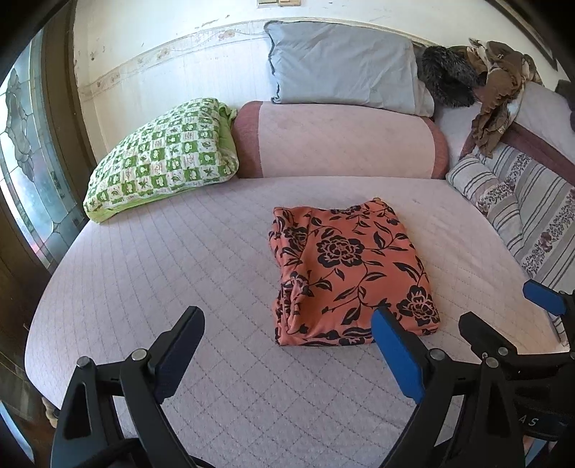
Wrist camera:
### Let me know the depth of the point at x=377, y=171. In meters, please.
Estimated at 0.668 meters.

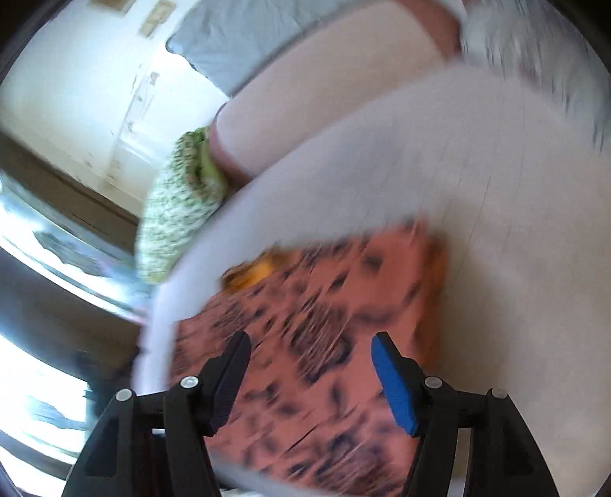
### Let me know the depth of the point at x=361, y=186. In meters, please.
Estimated at 0.328 meters.

